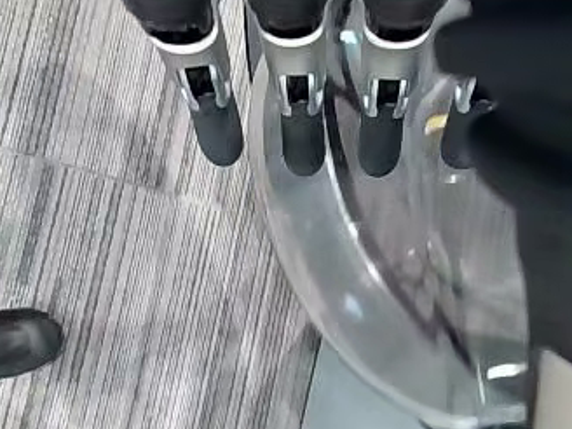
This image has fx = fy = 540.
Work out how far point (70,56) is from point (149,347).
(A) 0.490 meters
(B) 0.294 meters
B
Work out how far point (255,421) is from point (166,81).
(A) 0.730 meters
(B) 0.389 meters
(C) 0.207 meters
B
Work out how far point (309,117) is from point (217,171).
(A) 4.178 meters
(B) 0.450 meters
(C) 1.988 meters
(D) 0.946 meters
B
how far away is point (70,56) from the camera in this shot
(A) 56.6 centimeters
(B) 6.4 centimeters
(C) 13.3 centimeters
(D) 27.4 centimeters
A
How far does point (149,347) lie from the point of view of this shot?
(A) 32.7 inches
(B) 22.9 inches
B
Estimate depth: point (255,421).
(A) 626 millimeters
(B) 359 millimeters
A
